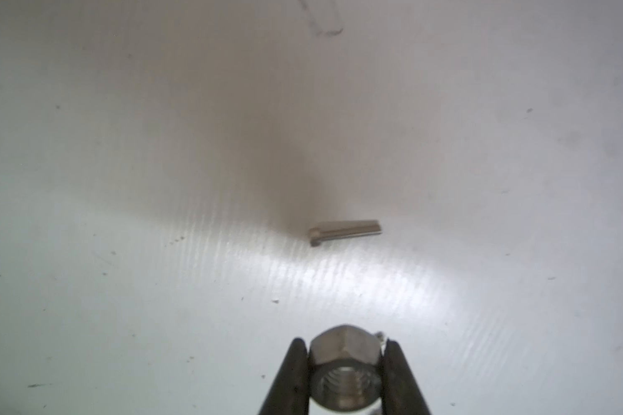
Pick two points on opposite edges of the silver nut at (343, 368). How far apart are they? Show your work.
True span ≈ 1.9 cm
Edge pixels: (312, 368), (377, 368)
Apparent span = 377 − 312 = 65 px
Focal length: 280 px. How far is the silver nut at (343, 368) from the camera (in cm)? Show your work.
Depth = focal length × true span ÷ apparent span = 280 × 1.9 ÷ 65 = 8.2 cm
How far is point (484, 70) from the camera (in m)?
0.125
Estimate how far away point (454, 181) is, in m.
0.135
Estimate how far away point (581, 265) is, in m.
0.153
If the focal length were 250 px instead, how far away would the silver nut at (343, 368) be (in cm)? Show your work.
Depth = focal length × true span ÷ apparent span = 250 × 1.9 ÷ 65 = 7.3 cm
